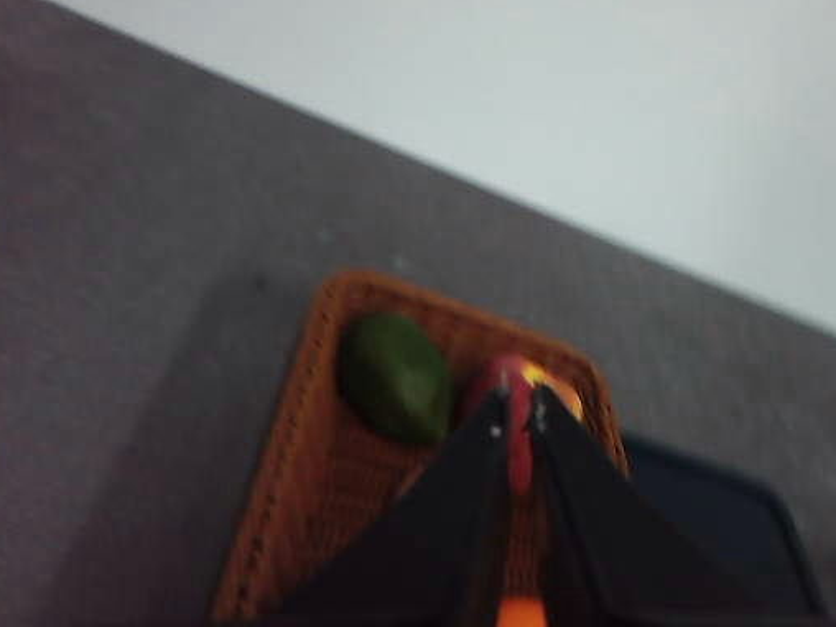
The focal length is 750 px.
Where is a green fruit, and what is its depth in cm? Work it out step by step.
Position in the image: (395, 379)
Edges: (394, 315), (394, 440)
Size in pixels = 440 − 315 = 125 px
Actual size ≈ 7.0 cm
Distance from the camera = focal length × actual size / size in pixels = 750 × 7.0 / 125 = 42.0 cm
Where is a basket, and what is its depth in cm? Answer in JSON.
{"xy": [329, 474], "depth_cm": 39.6}
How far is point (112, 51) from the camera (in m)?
0.650
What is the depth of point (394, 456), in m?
0.425
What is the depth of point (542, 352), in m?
0.490
